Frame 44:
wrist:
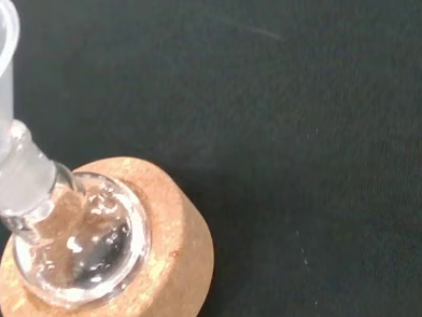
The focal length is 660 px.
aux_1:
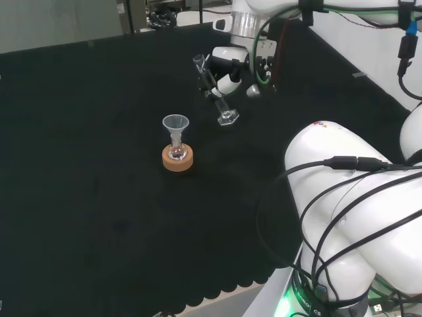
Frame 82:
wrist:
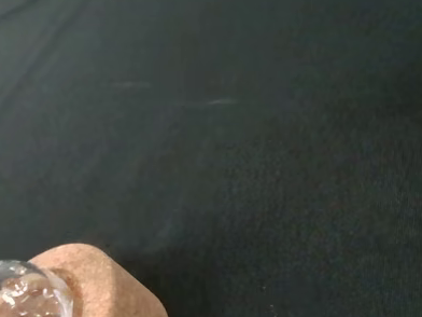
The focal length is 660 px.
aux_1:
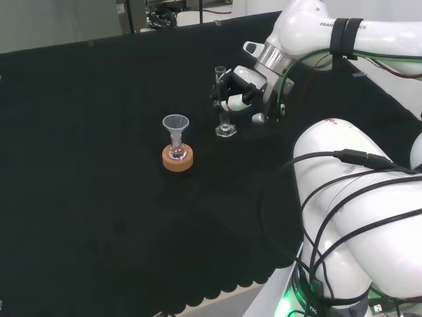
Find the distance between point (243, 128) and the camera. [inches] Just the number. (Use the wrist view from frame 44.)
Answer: 11.6
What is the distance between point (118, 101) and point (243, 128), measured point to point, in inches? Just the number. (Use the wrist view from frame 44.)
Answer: 3.0
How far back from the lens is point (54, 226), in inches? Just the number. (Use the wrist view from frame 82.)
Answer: 12.3
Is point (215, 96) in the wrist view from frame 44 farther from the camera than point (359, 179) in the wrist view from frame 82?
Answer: Yes.
